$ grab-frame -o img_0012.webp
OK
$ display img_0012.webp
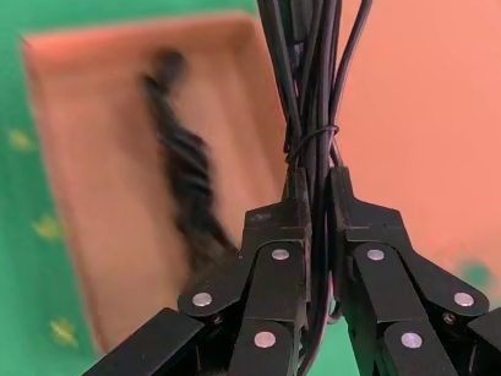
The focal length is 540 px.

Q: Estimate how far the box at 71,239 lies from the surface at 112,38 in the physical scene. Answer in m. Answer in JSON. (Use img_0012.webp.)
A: {"value_m": 0.147}
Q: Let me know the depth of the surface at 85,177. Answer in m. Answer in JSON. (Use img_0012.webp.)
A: {"value_m": 0.404}
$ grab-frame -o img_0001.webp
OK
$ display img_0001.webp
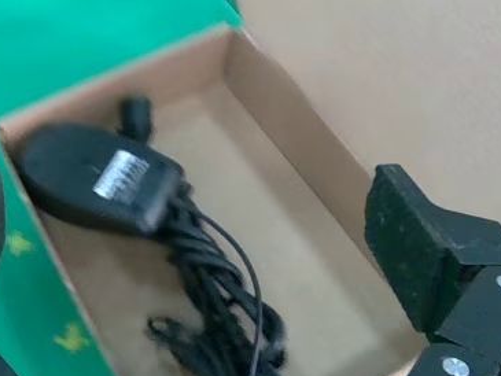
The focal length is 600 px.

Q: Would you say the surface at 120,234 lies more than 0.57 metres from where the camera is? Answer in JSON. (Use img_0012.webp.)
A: {"value": false}
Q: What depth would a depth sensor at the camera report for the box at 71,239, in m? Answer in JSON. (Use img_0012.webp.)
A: {"value_m": 0.392}
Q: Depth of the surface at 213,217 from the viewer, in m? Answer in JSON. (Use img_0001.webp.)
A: {"value_m": 0.396}
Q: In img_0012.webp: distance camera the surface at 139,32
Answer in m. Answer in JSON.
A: {"value_m": 0.393}
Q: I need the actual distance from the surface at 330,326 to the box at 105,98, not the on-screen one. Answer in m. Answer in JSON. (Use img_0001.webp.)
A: {"value_m": 0.203}
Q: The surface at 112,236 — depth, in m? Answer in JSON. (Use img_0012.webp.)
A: {"value_m": 0.400}
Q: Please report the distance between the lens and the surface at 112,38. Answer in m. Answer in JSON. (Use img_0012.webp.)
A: {"value_m": 0.388}
